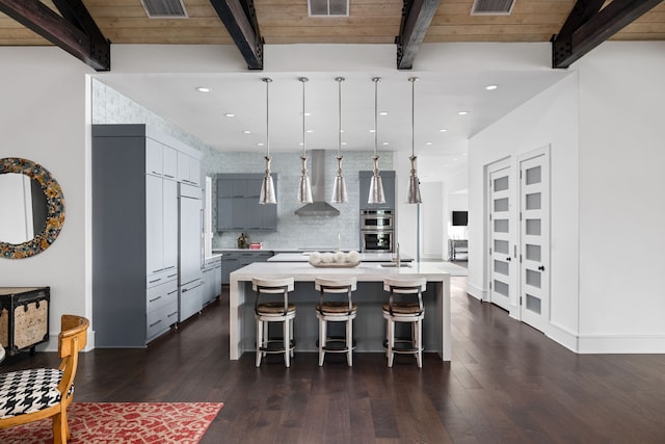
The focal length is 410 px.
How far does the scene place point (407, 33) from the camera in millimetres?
4039

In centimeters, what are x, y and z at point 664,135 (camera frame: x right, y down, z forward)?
(367, -95, 455)

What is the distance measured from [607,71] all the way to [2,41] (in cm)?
684

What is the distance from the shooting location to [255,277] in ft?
13.9

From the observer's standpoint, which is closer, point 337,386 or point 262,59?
point 337,386

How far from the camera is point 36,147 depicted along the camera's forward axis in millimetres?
4723

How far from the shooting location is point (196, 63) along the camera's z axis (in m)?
4.65

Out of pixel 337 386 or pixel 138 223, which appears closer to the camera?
pixel 337 386

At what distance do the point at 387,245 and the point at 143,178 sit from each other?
226 inches

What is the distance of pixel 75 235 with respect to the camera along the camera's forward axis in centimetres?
473

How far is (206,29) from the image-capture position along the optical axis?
449 cm

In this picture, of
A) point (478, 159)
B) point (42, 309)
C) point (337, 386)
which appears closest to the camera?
point (337, 386)

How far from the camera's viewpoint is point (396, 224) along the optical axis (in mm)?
9250

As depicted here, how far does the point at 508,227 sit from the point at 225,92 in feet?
15.6

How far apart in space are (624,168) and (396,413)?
3.73 metres

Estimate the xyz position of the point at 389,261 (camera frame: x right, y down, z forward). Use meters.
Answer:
(0.79, 0.55, 5.76)

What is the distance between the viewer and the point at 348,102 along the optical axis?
5793mm

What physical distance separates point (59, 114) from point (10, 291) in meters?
2.02

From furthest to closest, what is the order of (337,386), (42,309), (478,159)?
(478,159)
(42,309)
(337,386)

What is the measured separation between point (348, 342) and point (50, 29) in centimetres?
418

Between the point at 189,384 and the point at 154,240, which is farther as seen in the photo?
the point at 154,240

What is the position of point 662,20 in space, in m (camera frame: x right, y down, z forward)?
(3.47, -2.12, 4.33)

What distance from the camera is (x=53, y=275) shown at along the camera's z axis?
15.5 feet
